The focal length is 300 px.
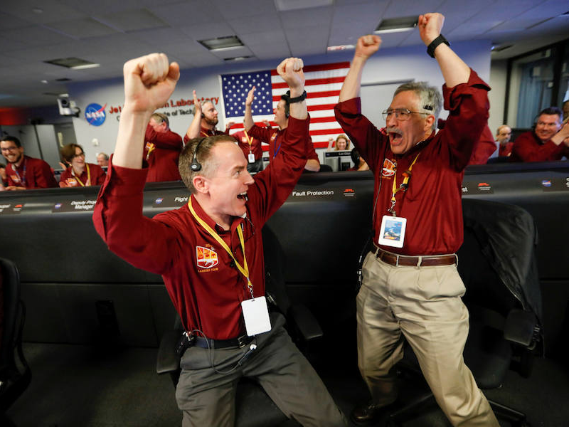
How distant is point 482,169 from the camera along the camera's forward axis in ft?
5.72

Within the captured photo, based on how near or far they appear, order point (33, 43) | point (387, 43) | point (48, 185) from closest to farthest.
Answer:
point (48, 185) → point (33, 43) → point (387, 43)

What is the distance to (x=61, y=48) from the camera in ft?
16.9

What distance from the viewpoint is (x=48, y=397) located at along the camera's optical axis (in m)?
1.90

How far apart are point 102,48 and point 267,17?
3.03m

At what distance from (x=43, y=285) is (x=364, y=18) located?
5.14 m

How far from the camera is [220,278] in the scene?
113 cm

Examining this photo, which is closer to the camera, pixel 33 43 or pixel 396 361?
pixel 396 361

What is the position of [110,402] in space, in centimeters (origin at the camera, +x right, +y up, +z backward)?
(-102, -111, -182)

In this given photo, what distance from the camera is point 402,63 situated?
656cm

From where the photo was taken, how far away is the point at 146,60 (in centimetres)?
72

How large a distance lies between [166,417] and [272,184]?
55.4 inches

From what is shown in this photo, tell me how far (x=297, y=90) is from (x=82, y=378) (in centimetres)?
223

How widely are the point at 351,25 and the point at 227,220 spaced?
194 inches

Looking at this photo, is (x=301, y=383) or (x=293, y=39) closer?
(x=301, y=383)

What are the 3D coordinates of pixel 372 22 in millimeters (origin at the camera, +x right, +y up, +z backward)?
(1405, 3049, -4795)

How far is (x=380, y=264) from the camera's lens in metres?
1.25

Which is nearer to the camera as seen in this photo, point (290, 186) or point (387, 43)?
point (290, 186)

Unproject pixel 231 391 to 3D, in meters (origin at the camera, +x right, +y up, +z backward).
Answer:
(-0.19, -0.65, -1.11)

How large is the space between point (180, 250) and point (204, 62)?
6.70m

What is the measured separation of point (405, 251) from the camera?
1188 millimetres

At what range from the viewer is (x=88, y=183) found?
3.71 meters

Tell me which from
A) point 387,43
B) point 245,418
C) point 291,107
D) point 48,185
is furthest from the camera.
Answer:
point 387,43
